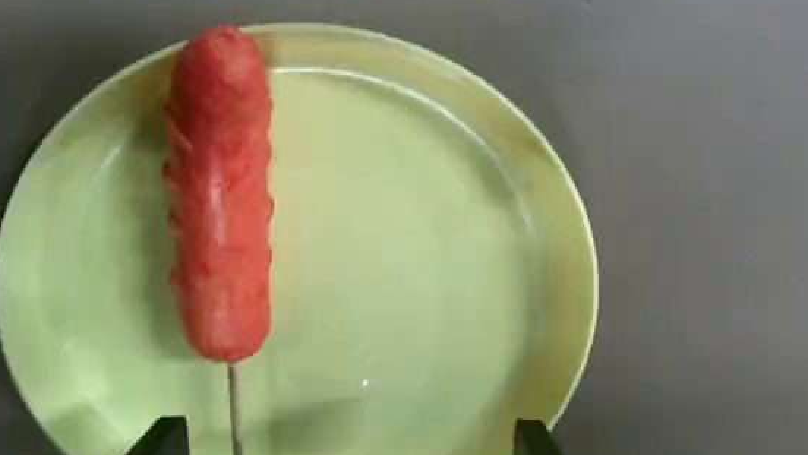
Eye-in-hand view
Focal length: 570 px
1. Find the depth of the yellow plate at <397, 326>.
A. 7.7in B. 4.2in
A
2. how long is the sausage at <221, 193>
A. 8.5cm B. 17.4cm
A
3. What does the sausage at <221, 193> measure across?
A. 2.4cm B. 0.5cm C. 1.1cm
A
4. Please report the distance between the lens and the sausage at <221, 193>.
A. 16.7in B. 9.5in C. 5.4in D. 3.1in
C
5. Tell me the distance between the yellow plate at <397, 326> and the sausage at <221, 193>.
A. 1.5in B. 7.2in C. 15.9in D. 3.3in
D
